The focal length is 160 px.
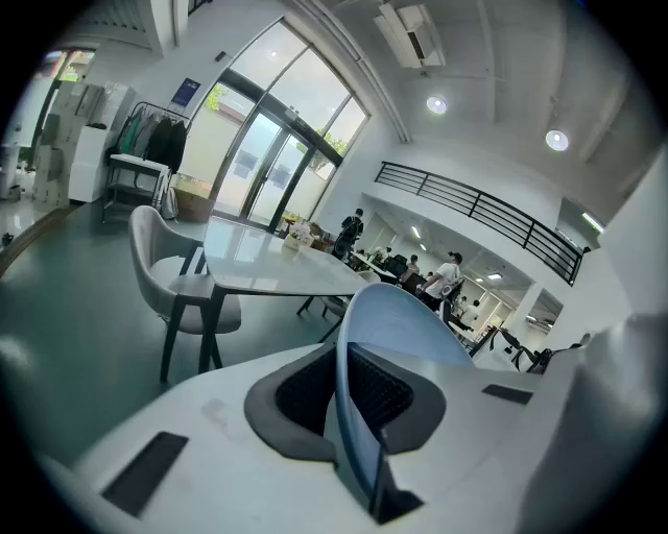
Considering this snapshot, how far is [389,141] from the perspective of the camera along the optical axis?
13.827 ft

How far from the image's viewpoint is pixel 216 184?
2.384 metres

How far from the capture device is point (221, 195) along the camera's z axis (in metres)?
2.588

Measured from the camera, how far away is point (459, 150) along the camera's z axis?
3125mm

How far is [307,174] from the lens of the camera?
11.765 feet

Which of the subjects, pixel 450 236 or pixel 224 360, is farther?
pixel 450 236

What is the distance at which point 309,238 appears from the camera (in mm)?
3633

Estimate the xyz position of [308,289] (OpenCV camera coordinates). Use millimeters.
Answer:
(-123, 99, 669)

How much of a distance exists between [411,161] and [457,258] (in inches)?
139.75

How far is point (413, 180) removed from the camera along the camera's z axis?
3.880m

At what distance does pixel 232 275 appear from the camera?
472mm

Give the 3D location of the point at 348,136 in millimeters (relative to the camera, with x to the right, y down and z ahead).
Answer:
(303, -3593, 3596)

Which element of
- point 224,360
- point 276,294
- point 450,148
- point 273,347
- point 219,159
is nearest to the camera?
point 276,294

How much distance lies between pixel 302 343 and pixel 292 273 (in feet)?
2.747

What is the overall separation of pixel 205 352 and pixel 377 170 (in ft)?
18.728

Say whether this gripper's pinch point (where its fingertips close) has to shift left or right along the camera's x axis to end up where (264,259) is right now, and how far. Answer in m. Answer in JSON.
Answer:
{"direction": "left", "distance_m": 0.356}

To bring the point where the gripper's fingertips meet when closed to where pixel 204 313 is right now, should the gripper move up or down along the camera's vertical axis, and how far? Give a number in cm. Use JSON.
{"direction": "down", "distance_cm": 11.0}

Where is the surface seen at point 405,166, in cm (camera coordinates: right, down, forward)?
(206.4, -303.2, 407.0)

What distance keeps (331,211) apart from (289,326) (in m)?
3.677

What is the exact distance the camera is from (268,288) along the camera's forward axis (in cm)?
52.2

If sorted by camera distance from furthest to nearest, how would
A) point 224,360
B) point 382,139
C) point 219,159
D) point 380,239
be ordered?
point 380,239, point 382,139, point 219,159, point 224,360

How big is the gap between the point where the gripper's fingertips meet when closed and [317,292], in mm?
587

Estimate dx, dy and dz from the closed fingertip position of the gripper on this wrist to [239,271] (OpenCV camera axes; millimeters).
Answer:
(-359, -35, 406)

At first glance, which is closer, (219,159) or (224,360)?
(224,360)

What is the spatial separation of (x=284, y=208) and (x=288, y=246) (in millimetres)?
3032

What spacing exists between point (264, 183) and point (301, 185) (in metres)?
0.947

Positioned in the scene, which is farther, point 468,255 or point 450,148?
point 468,255
